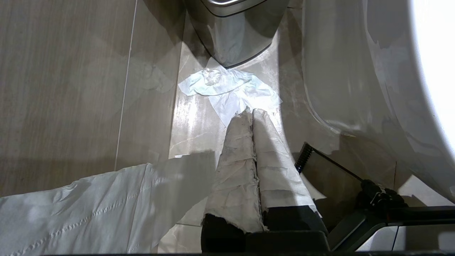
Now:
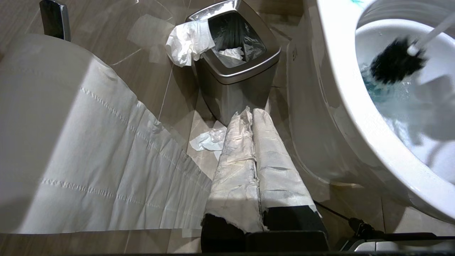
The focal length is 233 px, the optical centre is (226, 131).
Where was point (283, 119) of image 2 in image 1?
[295, 54]
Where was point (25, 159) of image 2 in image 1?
out of view
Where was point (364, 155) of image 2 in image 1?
[424, 153]
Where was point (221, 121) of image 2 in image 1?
[217, 58]
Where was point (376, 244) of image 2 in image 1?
[398, 228]
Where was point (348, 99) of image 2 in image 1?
[424, 66]
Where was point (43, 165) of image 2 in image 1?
out of view
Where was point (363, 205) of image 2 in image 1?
[376, 157]
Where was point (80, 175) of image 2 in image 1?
out of view
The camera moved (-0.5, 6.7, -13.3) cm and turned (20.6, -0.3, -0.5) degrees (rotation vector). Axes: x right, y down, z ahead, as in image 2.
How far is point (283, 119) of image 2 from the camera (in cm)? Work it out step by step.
In image 1: (295, 54)
Lens distortion: small
Without the rotation = (295, 54) rotated by (-20.6, 0.3, 0.5) degrees = (293, 141)
Shift in y = 141 - 119 = 22 px
Pixels from centre = 141 - 131 = 10 px
Depth = (focal length * move down - pixels from centre * move ahead) / shift = (233 * 6.7 - 10 * (-13.3)) / 22 = (1561.1 - (-133)) / 22 = 1694.1 / 22 = 77.0 cm
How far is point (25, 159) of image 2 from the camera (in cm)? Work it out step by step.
In image 1: out of view, so can't triangulate
Estimated depth ~ 10.8 cm
